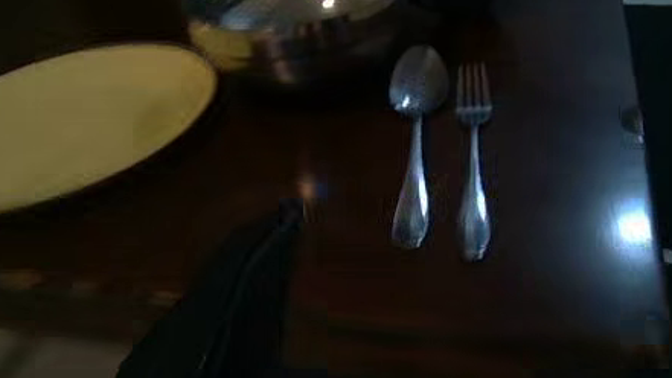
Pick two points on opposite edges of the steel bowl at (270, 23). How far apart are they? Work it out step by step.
Real size ≈ 15.4 cm
Edges: (191, 37), (407, 1)
Apparent size = √((407 - 191)² + (37 - 1)²) = 219 px
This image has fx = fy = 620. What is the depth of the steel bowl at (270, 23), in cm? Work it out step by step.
Depth = focal length × real size / apparent size = 620 × 15.4 / 219 = 43.6 cm
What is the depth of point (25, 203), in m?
0.349
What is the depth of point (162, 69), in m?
0.495
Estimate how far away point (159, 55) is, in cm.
50.8
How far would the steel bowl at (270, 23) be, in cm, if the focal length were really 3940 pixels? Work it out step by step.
Depth = focal length × real size / apparent size = 3940 × 15.4 / 219 = 277.1 cm
